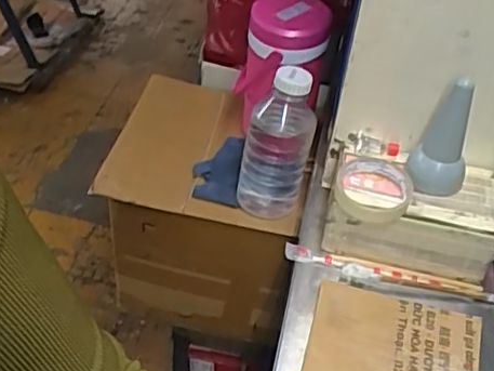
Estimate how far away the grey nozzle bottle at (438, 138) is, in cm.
69.3
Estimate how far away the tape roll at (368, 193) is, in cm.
71.4
